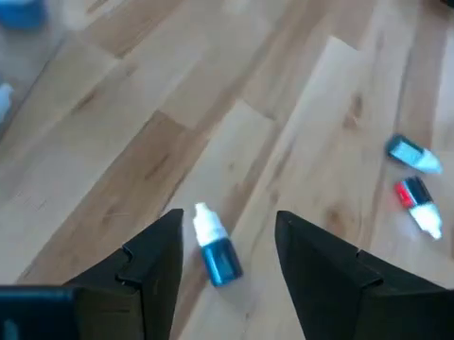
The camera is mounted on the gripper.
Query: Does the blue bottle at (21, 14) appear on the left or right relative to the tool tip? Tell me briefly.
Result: Looks like left.
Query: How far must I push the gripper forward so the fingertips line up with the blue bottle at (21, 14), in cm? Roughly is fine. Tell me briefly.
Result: Around 13 cm forward.
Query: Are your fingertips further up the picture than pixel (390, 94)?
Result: No.
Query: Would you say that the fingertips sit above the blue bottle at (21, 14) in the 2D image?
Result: No.
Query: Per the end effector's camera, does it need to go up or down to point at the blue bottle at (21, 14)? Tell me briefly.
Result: It's up.
